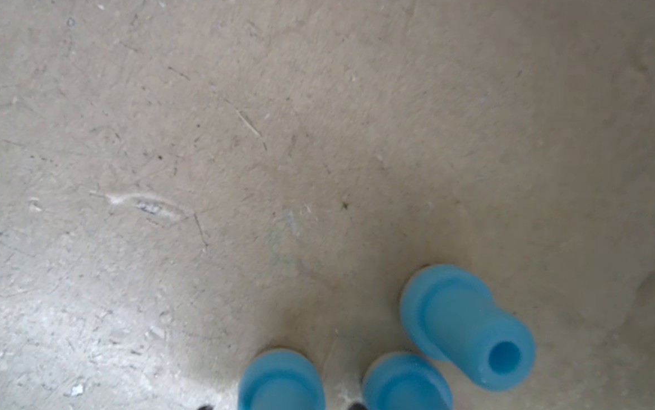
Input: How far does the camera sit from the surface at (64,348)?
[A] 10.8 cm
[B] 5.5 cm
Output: A
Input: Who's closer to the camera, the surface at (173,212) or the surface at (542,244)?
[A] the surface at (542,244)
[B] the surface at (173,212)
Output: B
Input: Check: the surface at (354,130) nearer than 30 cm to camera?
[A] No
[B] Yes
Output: B
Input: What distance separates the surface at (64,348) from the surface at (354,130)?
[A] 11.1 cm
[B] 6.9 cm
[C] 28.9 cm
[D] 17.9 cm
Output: A
